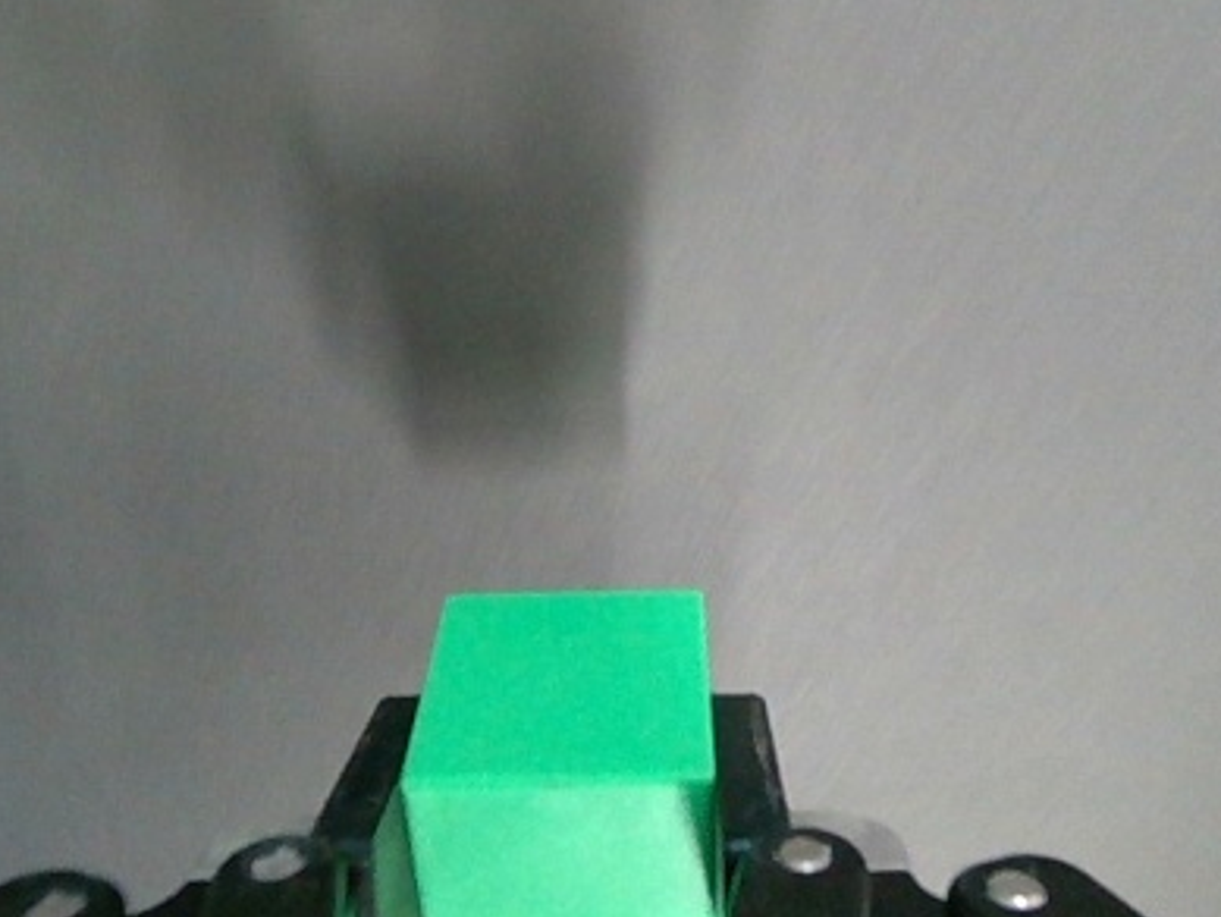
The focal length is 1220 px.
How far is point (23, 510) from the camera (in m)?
0.207
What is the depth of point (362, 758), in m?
0.142
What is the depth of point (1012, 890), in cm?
10.9
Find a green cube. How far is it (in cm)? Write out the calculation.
Pixel: (560, 770)
Opposite edges: (406, 797), (714, 788)
Apparent span = sqrt((714 - 406)^2 + (797 - 788)^2) = 308 px
Real span: about 3.3 cm
Depth = focal length * real span / apparent span = 1220 * 3.3 / 308 = 13.1 cm
